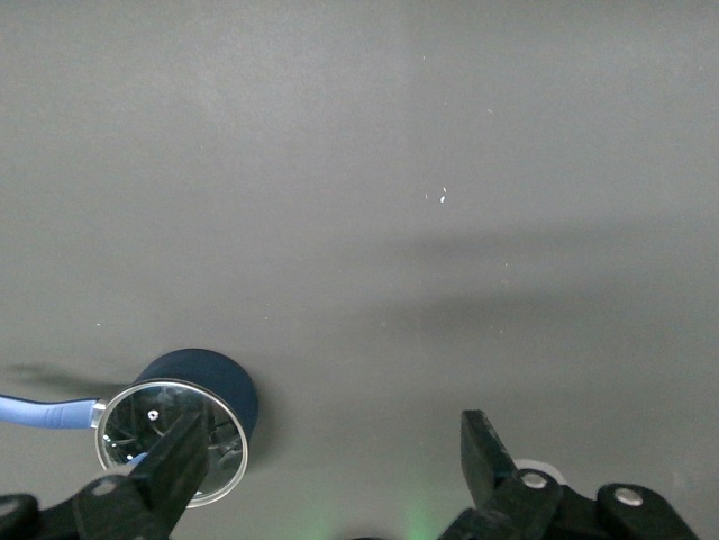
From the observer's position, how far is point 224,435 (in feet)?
1.702

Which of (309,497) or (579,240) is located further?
(309,497)

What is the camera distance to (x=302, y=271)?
0.518 metres

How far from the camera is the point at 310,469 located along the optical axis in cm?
60.6

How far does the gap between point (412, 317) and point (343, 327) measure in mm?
87

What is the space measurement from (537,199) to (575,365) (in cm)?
22.4

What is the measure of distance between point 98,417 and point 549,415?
1.837ft

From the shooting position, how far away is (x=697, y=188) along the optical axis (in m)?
0.489

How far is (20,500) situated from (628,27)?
57.6 cm

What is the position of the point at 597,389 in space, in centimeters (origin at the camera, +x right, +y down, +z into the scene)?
(30.7, 15.1, 56.8)

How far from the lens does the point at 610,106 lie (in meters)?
0.463

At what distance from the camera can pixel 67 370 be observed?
0.557 m

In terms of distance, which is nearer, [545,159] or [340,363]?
[545,159]

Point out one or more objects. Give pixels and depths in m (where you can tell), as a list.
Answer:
- saucepan (214, 383): 0.502 m
- glass lid (145, 429)

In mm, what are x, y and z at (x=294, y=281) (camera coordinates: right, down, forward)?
(-82, 8, 522)

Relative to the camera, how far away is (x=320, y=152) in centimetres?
47.7

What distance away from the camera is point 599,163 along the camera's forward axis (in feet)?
1.578

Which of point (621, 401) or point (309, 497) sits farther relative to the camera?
point (309, 497)
